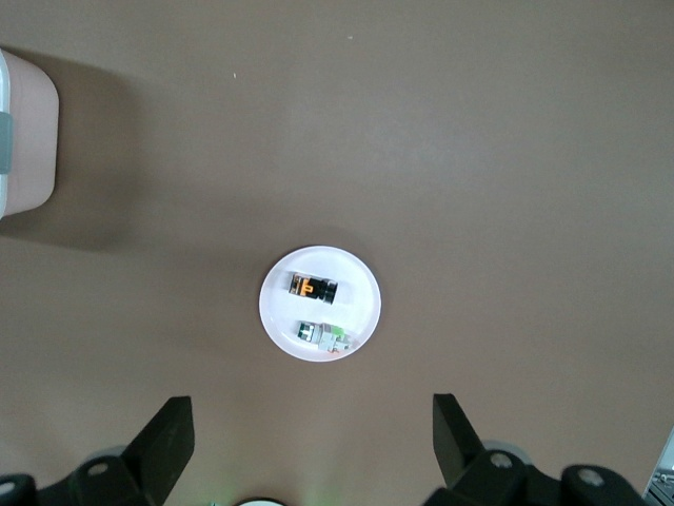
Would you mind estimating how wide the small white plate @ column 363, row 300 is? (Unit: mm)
I'd estimate 187 millimetres.
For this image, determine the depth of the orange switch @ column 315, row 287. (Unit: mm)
Somewhere near 613 millimetres.
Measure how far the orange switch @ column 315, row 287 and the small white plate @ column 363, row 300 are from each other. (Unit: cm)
Looks like 7.9 centimetres.
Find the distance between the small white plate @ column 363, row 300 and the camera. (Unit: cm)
I'd say 63.0 centimetres.
